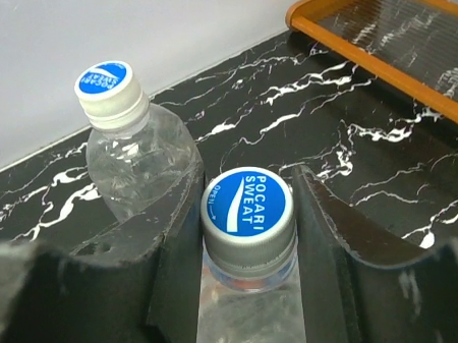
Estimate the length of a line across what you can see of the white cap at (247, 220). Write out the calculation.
True size ≈ 3.4 cm
Endpoints: (243, 167), (253, 278)
Size in pixels = √((253 − 243)² + (278 − 167)²) = 111 px
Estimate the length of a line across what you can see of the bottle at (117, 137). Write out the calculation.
True size ≈ 5.0 cm
Endpoints: (86, 159), (162, 107)
Size in pixels = √((162 − 86)² + (159 − 107)²) = 92 px
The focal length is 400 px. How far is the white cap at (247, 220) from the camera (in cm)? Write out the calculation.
Distance from the camera = focal length × true size / size in pixels = 400 × 3.4 / 111 = 12.3 cm
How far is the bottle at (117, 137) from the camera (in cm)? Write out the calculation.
Distance from the camera = focal length × true size / size in pixels = 400 × 5.0 / 92 = 21.7 cm
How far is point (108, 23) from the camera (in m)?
0.502
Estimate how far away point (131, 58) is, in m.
0.546
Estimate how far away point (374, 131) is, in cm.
43.0
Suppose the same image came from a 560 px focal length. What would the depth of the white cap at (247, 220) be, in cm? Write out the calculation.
Distance from the camera = focal length × true size / size in pixels = 560 × 3.4 / 111 = 17.2 cm
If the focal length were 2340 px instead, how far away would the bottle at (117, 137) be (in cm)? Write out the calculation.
Distance from the camera = focal length × true size / size in pixels = 2340 × 5.0 / 92 = 127.2 cm
